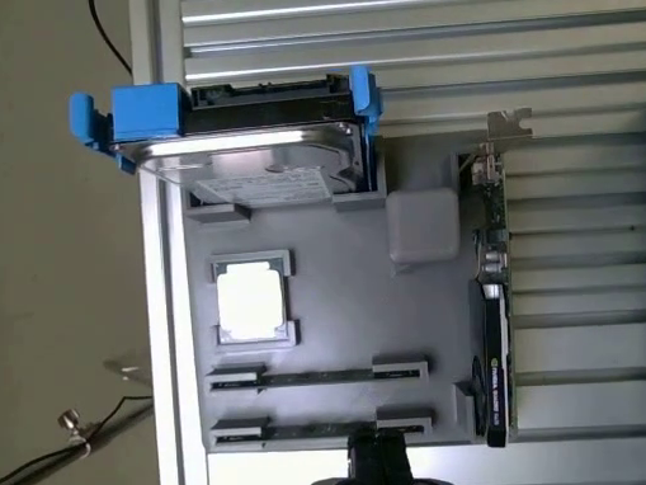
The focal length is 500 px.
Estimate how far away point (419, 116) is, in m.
0.338
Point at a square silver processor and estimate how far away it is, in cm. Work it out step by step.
Location: (250, 279)
Edge pixels: (249, 253), (258, 350)
Size in pixels = √((258 − 249)² + (350 − 253)²) = 97 px
Physical size ≈ 6.5 cm
Depth = focal length × physical size ÷ size in pixels = 500 × 6.5 ÷ 97 = 33.5 cm
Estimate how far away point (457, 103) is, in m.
0.336
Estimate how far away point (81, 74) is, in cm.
122.0
